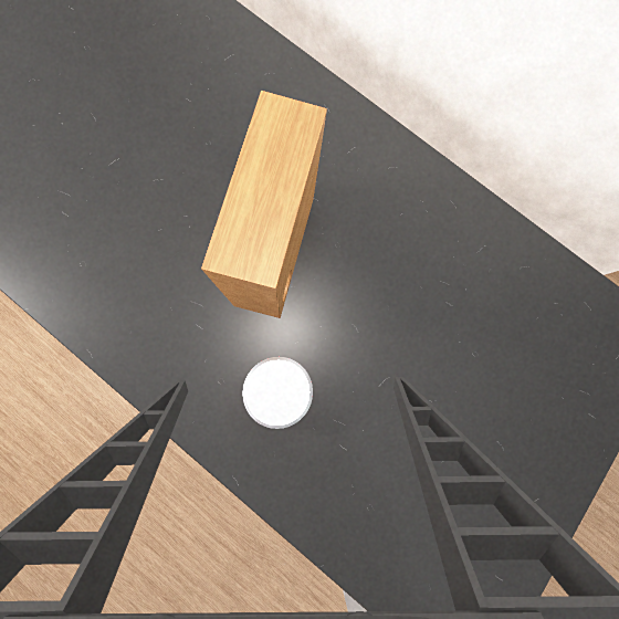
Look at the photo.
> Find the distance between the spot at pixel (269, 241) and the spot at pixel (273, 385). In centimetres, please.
Approx. 18.5 cm.
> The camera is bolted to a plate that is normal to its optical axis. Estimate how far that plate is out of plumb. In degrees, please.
Approx. 79°.
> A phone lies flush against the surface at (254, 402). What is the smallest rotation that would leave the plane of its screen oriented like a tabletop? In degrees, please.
Approx. 1°.
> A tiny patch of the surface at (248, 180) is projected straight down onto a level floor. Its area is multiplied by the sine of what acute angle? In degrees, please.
Approx. 90°.
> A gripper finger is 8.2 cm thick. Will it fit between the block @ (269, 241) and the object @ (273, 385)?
No.
